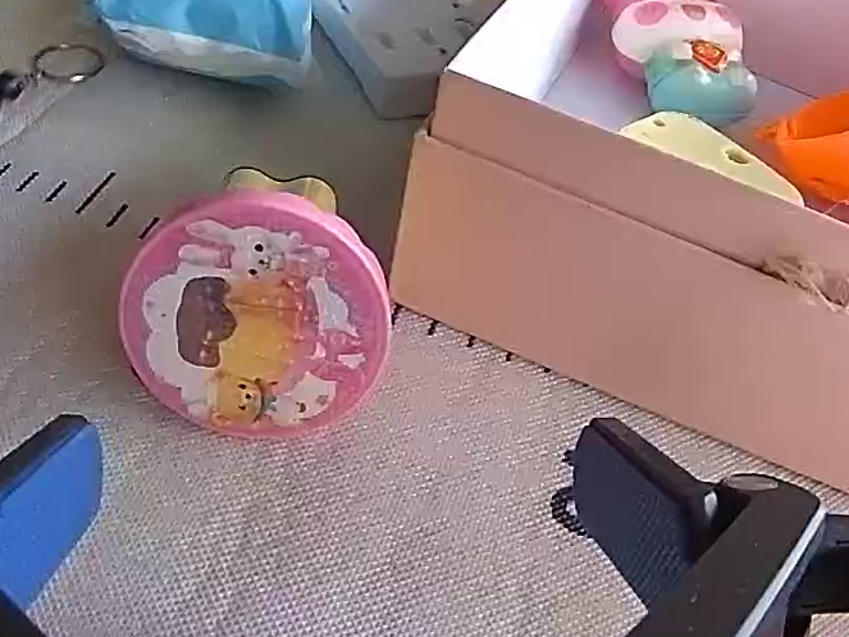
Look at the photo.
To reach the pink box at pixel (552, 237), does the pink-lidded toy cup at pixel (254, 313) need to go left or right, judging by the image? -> right
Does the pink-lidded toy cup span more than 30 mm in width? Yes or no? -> yes
